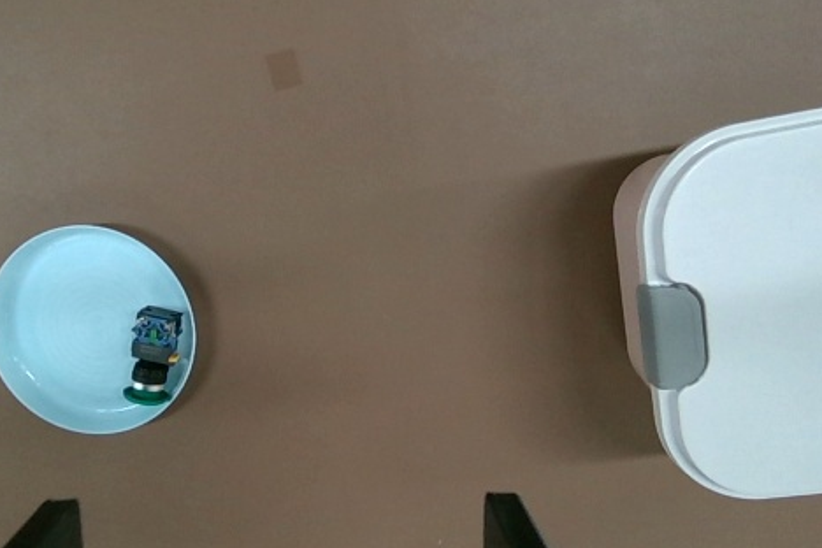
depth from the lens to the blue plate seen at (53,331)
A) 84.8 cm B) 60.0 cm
B

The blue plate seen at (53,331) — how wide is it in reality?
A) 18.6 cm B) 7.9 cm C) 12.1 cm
A

